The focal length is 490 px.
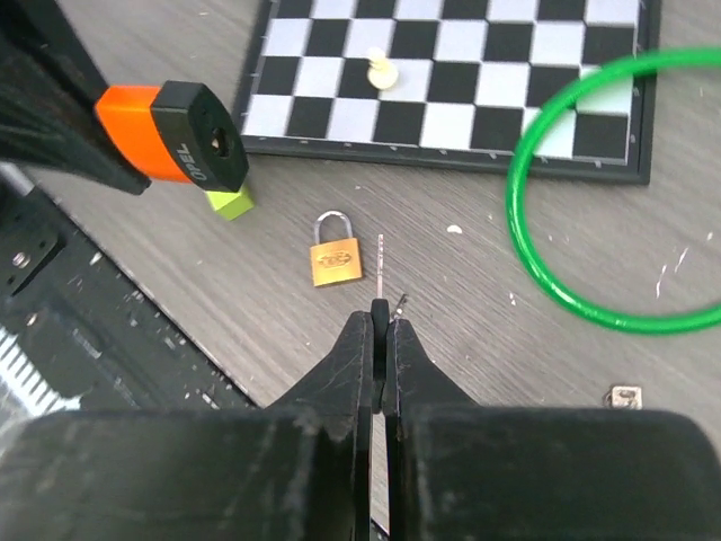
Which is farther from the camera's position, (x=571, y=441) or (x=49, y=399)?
(x=49, y=399)

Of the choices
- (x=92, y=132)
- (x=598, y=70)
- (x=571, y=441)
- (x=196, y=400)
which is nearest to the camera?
(x=571, y=441)

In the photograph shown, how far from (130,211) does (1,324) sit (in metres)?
0.143

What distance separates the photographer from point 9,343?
1.394 ft

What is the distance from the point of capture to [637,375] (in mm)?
304

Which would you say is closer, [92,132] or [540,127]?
[92,132]

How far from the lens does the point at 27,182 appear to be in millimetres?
464

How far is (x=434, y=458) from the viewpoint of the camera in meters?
0.033

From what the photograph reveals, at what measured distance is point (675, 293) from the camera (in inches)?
12.13

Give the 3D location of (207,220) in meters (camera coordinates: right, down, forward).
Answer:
(-0.124, -0.041, 0.408)

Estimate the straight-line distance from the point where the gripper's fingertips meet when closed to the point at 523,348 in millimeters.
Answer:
207

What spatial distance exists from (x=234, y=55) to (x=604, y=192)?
0.331 m

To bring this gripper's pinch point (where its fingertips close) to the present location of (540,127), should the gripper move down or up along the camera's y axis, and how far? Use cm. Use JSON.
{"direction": "up", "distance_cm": 11.4}

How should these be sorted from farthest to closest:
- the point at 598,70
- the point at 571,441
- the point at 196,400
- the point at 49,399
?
the point at 49,399 → the point at 196,400 → the point at 598,70 → the point at 571,441

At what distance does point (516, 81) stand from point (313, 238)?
0.623ft

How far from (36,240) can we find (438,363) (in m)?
0.359

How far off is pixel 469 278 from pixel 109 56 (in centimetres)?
39.9

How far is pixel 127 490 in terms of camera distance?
3.2 cm

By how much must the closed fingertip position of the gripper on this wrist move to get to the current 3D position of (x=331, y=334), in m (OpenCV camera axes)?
(-0.027, 0.029, 0.211)

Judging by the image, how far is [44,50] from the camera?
0.182 meters

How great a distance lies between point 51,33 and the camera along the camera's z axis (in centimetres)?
17.9

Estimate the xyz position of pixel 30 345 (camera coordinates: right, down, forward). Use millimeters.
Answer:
(-272, 62, 418)

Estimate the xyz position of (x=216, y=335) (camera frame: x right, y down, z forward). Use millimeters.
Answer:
(-110, 50, 383)

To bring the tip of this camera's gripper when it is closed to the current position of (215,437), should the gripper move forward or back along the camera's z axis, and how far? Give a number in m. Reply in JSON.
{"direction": "back", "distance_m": 0.116}

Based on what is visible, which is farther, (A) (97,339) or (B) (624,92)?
(A) (97,339)

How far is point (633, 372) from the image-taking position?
304 mm

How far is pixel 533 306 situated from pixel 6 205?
45.9cm
